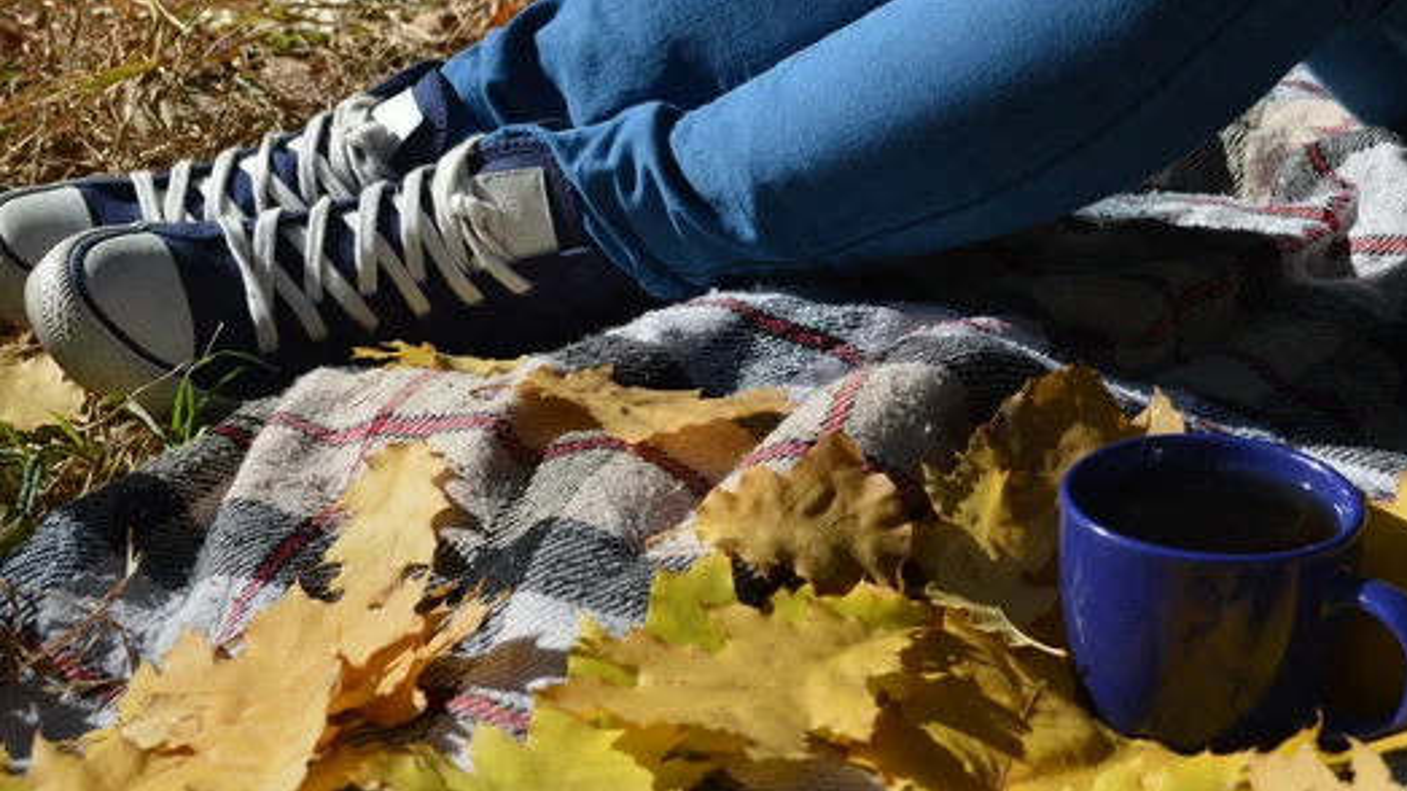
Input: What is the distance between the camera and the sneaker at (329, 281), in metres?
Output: 1.15 metres
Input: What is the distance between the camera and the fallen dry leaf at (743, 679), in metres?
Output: 0.84 metres
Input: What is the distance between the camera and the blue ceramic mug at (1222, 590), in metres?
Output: 0.80 metres
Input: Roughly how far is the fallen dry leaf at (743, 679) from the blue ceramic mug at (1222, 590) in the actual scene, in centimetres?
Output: 15 centimetres
